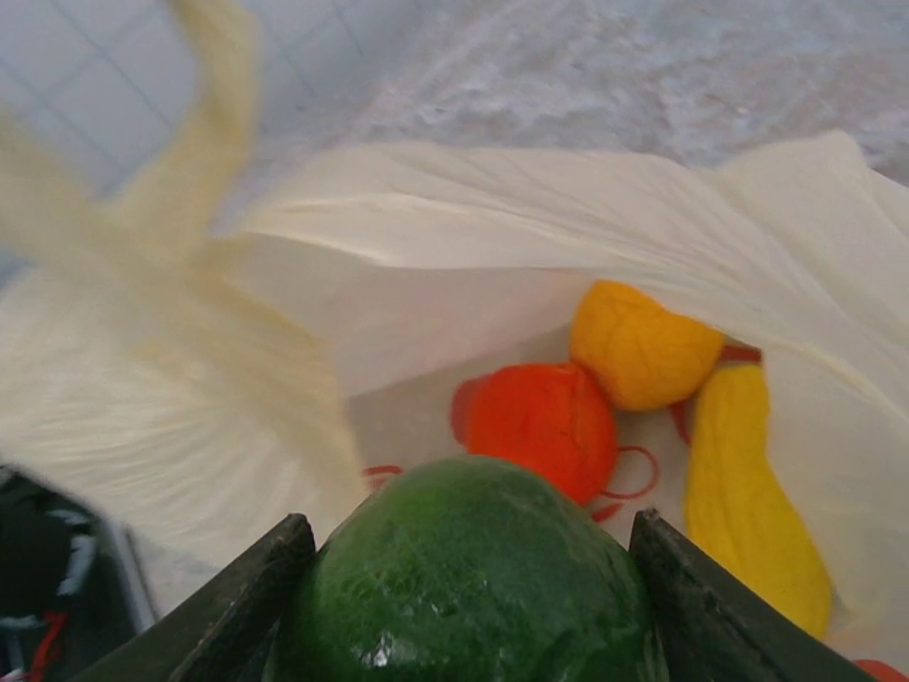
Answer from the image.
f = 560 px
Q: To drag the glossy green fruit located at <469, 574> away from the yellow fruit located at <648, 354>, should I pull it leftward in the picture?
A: Yes
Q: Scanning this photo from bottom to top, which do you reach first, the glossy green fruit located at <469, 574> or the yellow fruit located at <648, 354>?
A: The glossy green fruit
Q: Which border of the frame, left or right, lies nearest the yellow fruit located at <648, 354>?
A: Right
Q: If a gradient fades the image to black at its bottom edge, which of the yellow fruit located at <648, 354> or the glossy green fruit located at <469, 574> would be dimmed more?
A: The glossy green fruit
